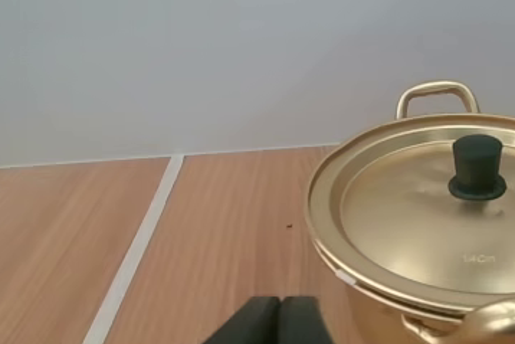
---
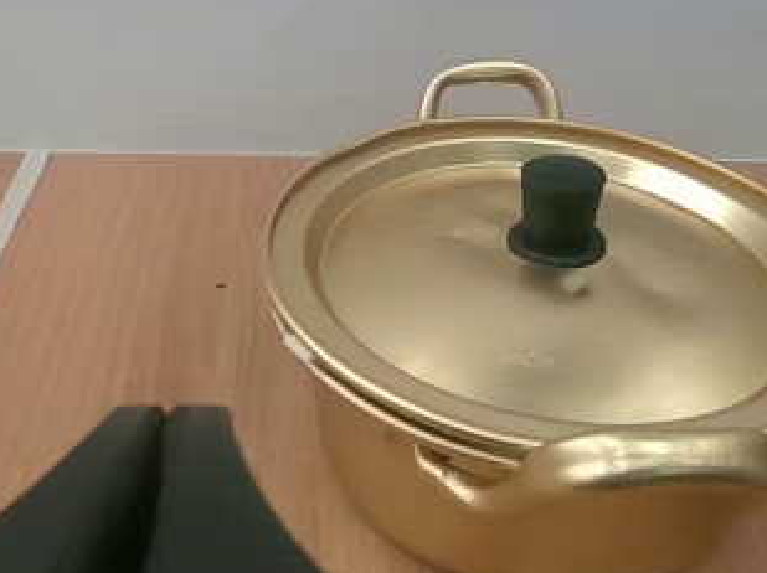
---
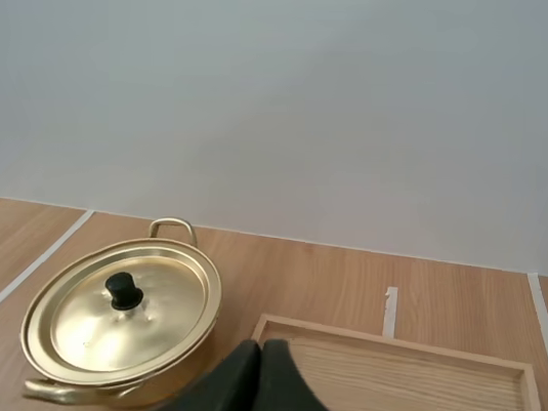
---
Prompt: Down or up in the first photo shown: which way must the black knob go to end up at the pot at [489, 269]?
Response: down

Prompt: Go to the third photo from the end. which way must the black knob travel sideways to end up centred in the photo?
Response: left

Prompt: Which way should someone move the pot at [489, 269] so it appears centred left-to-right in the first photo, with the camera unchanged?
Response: left

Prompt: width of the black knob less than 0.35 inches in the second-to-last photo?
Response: nope

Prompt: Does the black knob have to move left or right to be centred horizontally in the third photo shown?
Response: right

